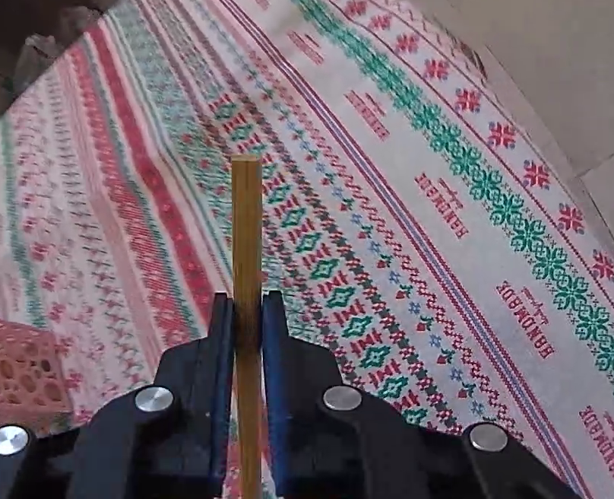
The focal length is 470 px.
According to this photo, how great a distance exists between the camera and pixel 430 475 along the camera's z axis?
76 mm

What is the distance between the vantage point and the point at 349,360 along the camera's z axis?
22.6cm

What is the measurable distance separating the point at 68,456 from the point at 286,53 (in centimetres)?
28.0

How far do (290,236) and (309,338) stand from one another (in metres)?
0.058

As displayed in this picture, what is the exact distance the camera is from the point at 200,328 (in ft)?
0.864

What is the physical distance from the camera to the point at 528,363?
18.9 cm

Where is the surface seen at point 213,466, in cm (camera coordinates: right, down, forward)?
(-1.5, 3.8, 7.4)

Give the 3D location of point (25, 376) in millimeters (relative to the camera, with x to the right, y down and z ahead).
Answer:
(-184, 92, 266)

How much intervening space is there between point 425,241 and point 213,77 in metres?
0.184

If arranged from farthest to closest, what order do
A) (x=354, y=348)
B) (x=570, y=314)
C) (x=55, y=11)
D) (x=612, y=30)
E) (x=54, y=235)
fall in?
(x=55, y=11), (x=612, y=30), (x=54, y=235), (x=354, y=348), (x=570, y=314)

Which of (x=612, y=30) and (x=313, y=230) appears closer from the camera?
(x=313, y=230)

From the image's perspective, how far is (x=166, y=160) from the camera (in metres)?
0.301

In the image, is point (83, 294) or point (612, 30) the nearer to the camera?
point (83, 294)

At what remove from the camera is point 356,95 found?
0.267 m

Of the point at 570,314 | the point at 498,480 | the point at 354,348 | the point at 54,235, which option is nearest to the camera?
the point at 498,480

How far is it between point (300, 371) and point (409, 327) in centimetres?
13.3

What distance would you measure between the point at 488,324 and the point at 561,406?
5.3 centimetres

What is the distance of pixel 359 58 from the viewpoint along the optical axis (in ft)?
0.890

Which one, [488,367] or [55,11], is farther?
[55,11]

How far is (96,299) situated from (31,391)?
0.081m

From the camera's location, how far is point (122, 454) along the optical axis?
0.222 feet

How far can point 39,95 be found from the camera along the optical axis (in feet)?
1.342

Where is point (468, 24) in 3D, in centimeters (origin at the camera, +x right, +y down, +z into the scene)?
(22.2, -28.6, 54.2)
